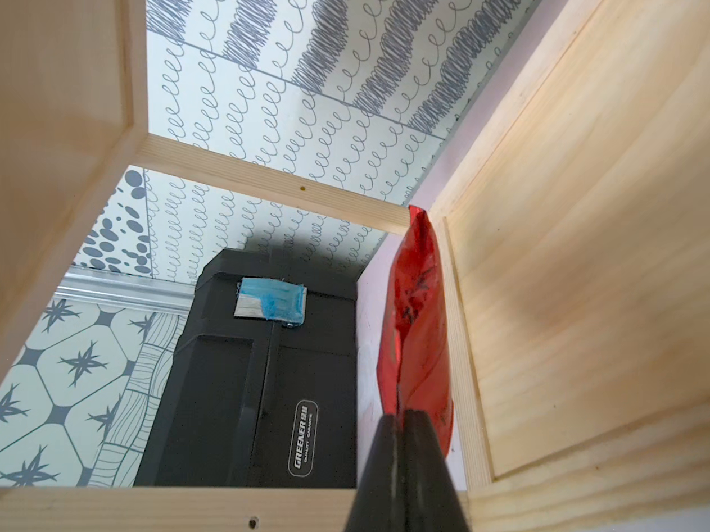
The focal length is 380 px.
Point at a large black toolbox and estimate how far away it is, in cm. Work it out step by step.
Location: (257, 410)
Endpoints: (171, 367), (356, 369)
Size in pixels = sqrt((356 - 171)^2 + (369 - 367)^2) = 185 px
Real size: about 17.7 cm
Depth = focal length * real size / size in pixels = 380 * 17.7 / 185 = 36.4 cm
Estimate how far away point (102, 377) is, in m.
0.49
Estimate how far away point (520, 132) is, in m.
0.20
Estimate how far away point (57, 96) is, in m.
0.13
